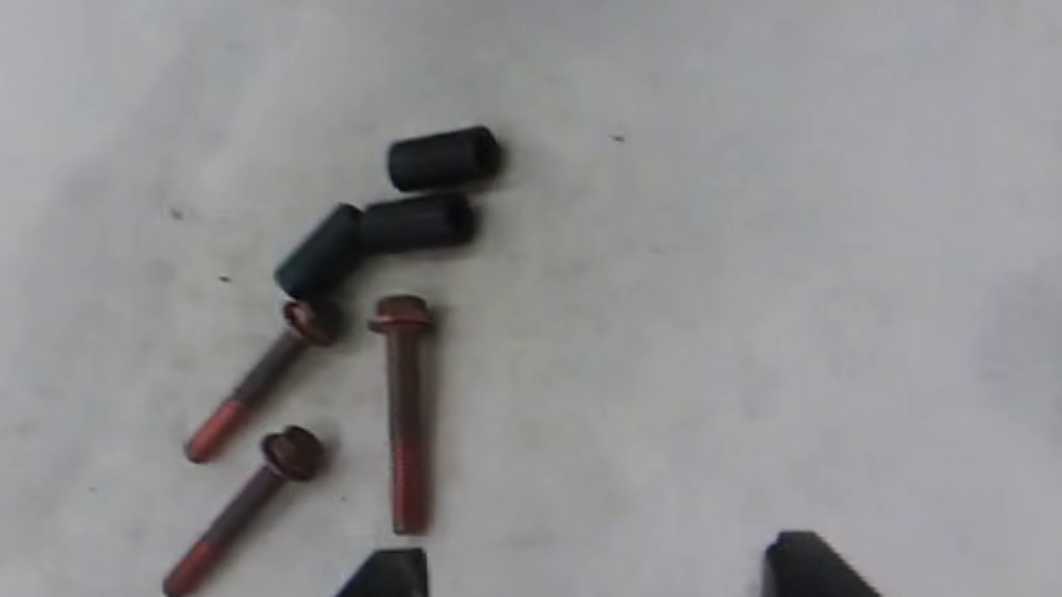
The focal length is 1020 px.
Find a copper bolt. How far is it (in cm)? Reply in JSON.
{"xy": [400, 313], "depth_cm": 31.5}
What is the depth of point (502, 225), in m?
0.321
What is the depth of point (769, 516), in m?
0.263
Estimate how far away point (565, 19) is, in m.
0.330
